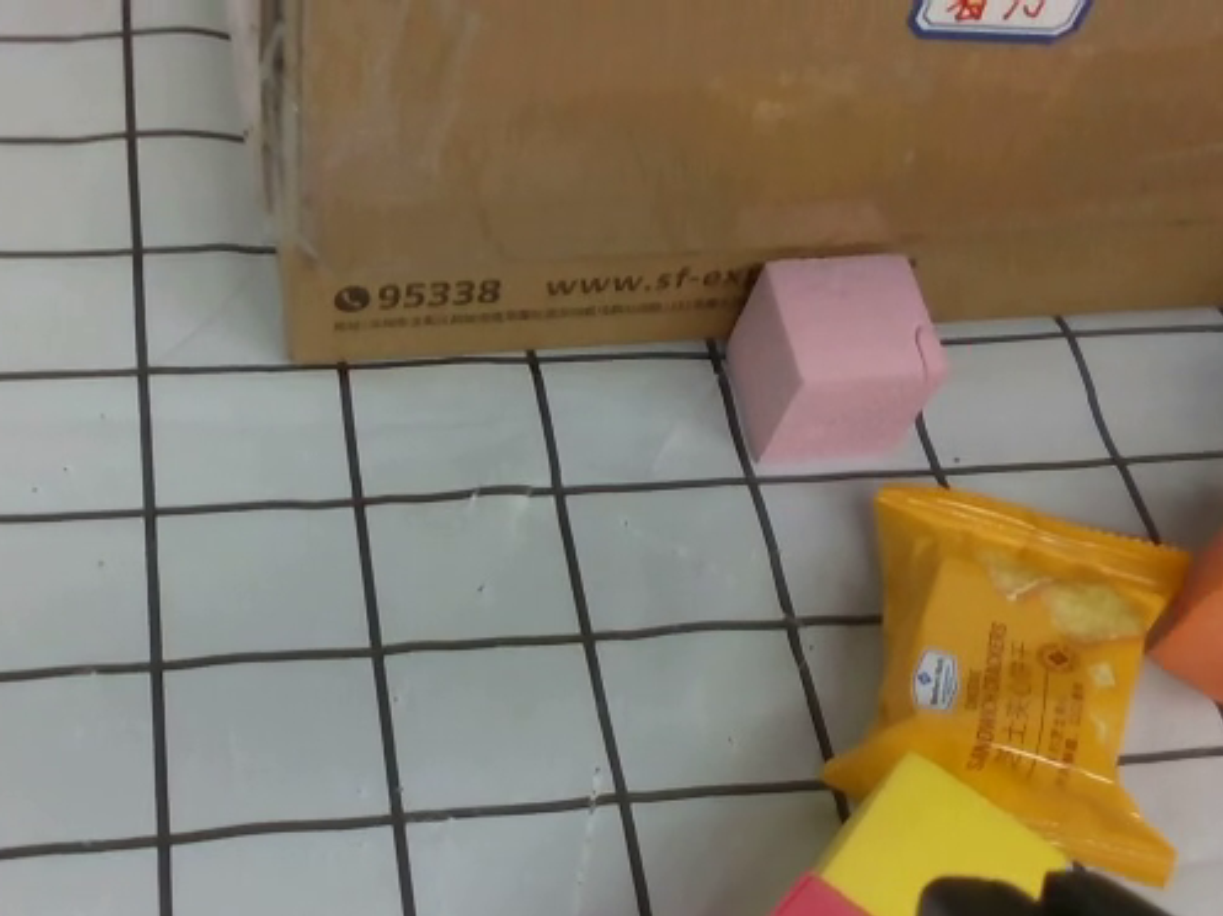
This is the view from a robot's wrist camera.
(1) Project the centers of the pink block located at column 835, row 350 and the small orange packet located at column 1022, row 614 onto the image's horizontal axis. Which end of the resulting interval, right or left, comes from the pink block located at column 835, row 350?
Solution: left
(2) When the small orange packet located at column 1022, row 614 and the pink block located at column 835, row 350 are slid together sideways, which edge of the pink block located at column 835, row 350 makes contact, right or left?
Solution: right
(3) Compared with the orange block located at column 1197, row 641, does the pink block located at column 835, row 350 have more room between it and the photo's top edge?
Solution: no
